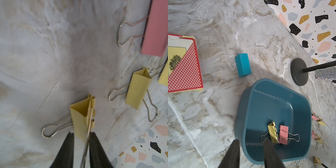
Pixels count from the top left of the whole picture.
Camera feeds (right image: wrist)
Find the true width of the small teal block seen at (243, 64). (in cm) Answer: About 3.4 cm.
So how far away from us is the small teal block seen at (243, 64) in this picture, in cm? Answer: About 23.6 cm.
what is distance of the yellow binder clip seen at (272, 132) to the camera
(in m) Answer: About 0.273 m.
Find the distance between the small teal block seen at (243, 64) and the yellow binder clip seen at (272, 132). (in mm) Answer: About 191 mm.
